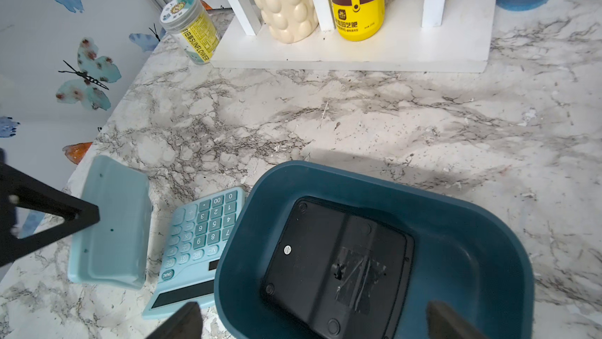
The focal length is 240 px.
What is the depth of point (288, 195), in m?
0.293
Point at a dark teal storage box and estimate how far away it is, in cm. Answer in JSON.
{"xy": [472, 268], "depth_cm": 22.4}
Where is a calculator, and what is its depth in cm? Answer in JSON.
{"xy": [204, 220], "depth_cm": 32.2}
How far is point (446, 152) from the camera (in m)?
0.275
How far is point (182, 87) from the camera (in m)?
0.493
